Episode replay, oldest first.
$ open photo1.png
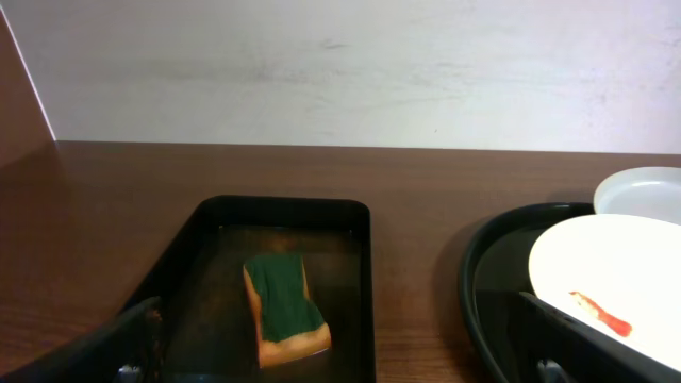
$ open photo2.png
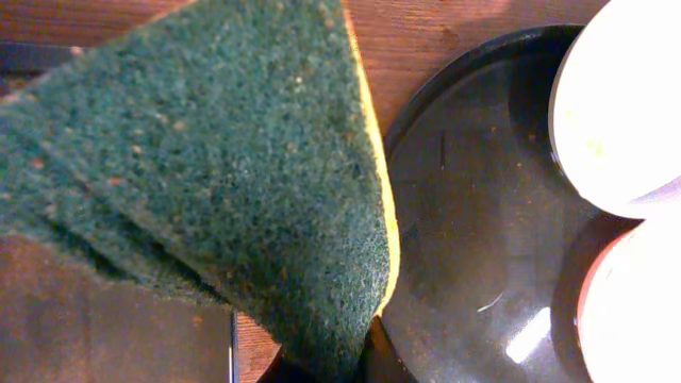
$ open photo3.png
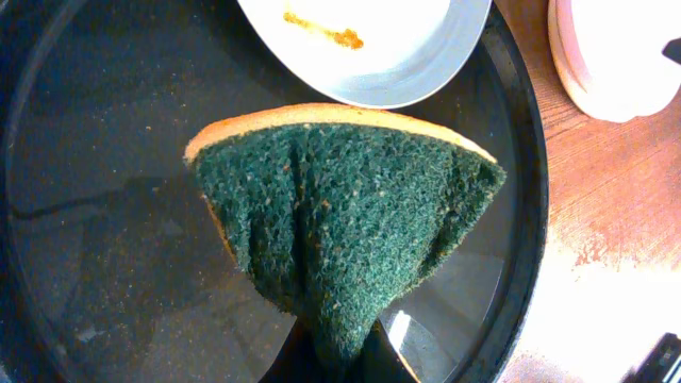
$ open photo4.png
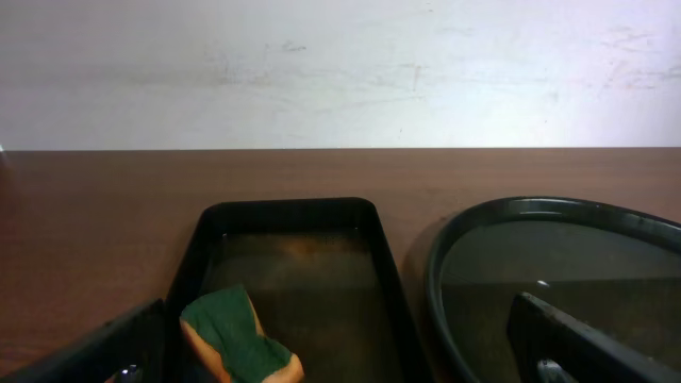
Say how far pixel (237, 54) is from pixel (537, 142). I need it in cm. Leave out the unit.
56.4
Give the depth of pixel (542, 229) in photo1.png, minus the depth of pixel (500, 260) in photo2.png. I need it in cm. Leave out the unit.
12.0
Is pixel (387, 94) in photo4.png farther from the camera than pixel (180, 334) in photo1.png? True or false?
true
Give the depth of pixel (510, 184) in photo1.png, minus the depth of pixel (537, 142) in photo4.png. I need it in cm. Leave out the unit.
-13.9
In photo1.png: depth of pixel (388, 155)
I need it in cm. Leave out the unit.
60.0
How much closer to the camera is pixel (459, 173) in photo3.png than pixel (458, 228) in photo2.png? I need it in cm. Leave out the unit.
20.3
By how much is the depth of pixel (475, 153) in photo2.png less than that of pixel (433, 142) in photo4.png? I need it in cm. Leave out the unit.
36.4
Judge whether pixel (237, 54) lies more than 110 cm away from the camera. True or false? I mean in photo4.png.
false
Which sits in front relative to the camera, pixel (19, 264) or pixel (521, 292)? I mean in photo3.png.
pixel (19, 264)
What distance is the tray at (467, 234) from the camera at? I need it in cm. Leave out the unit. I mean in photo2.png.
28.1
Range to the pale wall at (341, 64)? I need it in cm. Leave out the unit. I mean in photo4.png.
56.7
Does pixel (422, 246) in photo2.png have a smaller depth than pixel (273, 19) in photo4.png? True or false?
true
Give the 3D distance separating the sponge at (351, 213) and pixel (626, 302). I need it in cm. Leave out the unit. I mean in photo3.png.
47.7
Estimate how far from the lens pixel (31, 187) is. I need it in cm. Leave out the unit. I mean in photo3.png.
14.3
